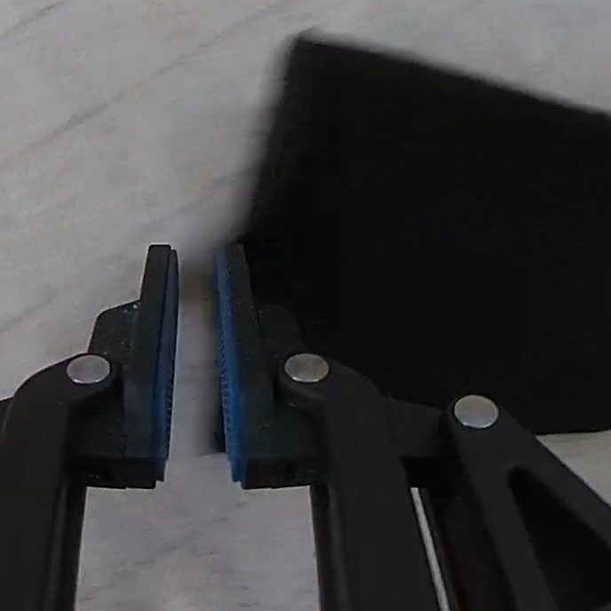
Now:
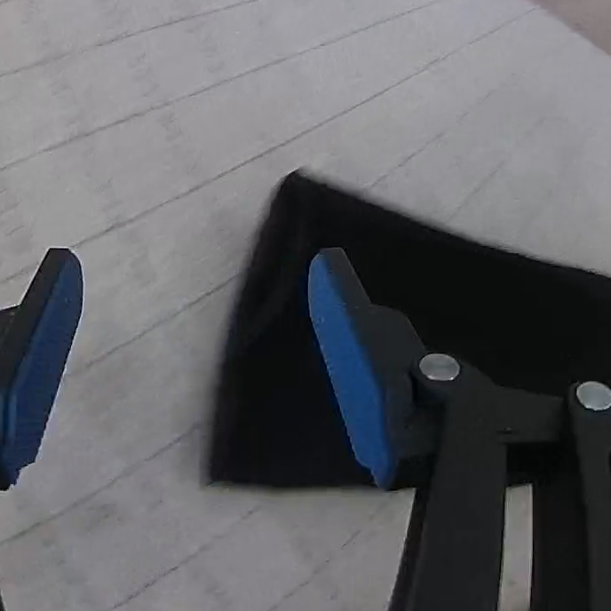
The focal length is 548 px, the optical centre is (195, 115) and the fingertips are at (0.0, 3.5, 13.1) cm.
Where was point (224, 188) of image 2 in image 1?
[228, 52]
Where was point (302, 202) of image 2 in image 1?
[323, 71]
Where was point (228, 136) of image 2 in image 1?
out of view
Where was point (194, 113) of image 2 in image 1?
out of view
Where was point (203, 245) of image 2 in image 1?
[202, 128]
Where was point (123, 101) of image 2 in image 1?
out of view
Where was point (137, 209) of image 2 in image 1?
[111, 92]
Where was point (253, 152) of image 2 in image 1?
[267, 2]
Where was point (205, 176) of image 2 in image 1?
[202, 39]
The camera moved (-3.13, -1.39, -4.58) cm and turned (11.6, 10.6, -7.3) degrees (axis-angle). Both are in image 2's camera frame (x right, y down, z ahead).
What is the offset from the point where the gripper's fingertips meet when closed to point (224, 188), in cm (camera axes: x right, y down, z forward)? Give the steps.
In image 1: (228, 52)
Lens distortion: small
Without the rotation = (228, 52) rotated by (-11.6, -10.6, 7.3) degrees = (127, 162)
Shift in x = 127 - 224 = -97 px
Pixels from centre = 127 - 195 = -68 px
Depth = (focal length * move right - pixels from centre * move ahead) / shift = (548 * (-3.13) - (-68) * (-4.58)) / (-97) = (-1715.24 - 311.44) / (-97) = -2026.68 / (-97) = 20.9 cm
Right of the camera = (x - centre x) * depth / focal length = (224 - 195) * 20.9 / 548 = 1.1 cm
Down from the camera = (y - centre y) * depth / focal length = (188 - 115) * 20.9 / 548 = 2.8 cm
From the fingertips = (right, down, depth) - fingertips = (1.1, 2.8, 20.9) - (0.0, 3.5, 13.1) = (1.1, -0.7, 7.8) cm
Between the fingers? no
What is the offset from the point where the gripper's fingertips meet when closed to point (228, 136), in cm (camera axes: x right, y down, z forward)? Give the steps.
In image 1: out of view, so can't triangulate
Estimated depth ~ 21.8 cm
Right of the camera = (x - centre x) * depth / focal length = (228 - 195) * 21.8 / 548 = 1.3 cm
Down from the camera = (y - centre y) * depth / focal length = (136 - 115) * 21.8 / 548 = 0.8 cm
From the fingertips = (right, down, depth) - fingertips = (1.3, 0.8, 21.8) - (0.0, 3.5, 13.1) = (1.3, -2.7, 8.7) cm
Between the fingers? no
